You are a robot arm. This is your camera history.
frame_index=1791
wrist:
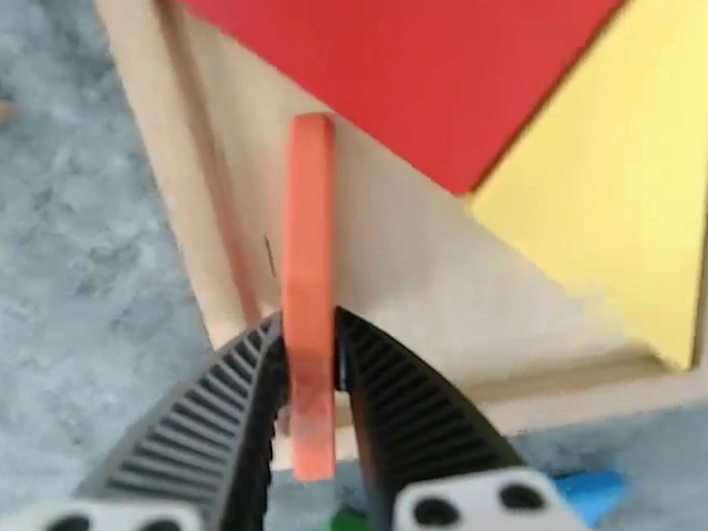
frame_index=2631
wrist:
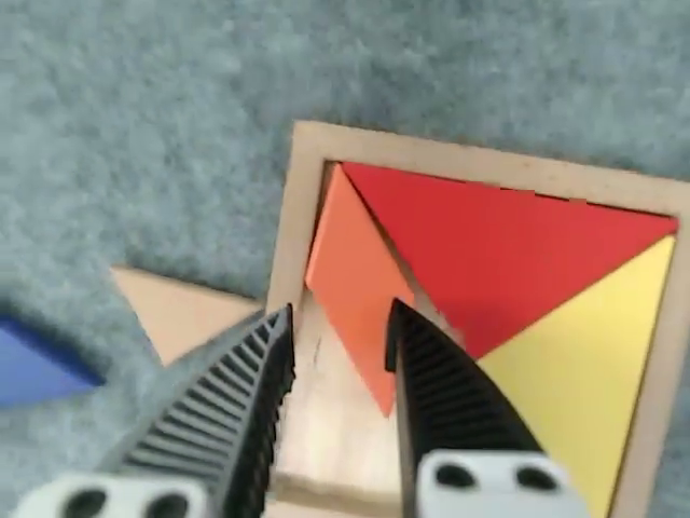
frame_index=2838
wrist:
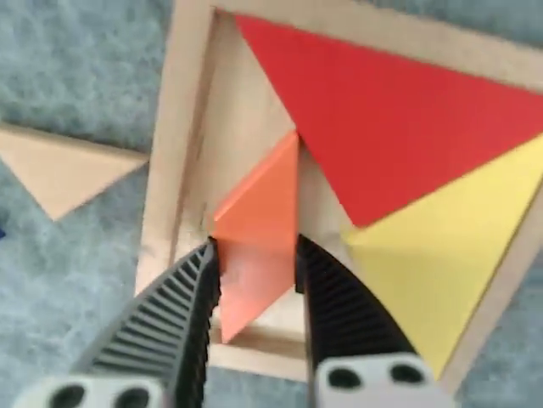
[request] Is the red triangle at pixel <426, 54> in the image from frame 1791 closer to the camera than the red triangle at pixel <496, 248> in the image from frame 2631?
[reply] yes
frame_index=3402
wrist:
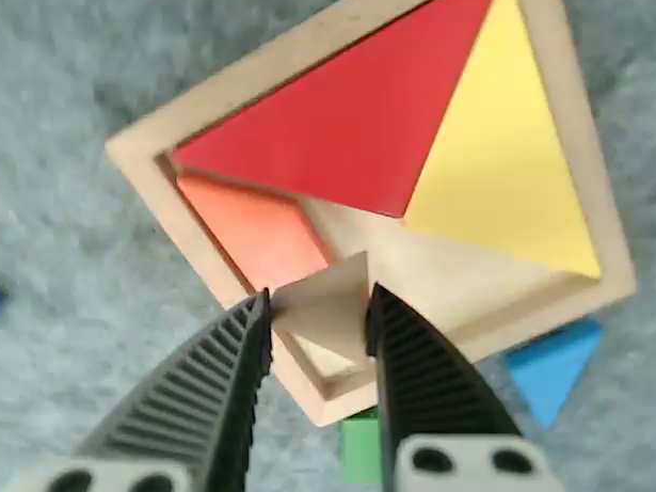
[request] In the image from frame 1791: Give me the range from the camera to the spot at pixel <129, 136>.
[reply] 4.6 inches
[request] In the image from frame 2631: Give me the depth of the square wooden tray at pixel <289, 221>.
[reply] 5.9 inches
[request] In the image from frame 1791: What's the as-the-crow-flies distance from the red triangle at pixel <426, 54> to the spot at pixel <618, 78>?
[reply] 1.5 inches
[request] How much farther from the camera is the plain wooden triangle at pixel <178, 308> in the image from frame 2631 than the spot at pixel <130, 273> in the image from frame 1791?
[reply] 0.8 inches
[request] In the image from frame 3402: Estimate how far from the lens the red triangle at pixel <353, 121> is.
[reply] 5.3 inches
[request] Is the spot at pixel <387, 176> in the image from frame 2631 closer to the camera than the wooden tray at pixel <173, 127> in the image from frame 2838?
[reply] no
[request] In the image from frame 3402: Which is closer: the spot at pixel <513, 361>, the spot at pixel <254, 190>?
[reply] the spot at pixel <254, 190>
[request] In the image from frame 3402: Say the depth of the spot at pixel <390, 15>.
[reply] 4.9 inches
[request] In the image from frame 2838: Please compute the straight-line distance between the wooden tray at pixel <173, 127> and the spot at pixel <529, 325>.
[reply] 5.9 inches
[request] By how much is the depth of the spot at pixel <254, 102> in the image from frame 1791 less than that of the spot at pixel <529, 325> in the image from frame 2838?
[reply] 1.4 inches
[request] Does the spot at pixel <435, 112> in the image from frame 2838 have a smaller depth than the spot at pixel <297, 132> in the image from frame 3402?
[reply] yes
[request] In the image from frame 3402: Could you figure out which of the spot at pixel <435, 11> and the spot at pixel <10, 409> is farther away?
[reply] the spot at pixel <10, 409>
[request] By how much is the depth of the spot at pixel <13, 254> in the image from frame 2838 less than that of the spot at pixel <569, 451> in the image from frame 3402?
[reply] 2.9 inches
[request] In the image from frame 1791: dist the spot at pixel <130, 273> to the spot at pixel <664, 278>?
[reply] 4.8 inches
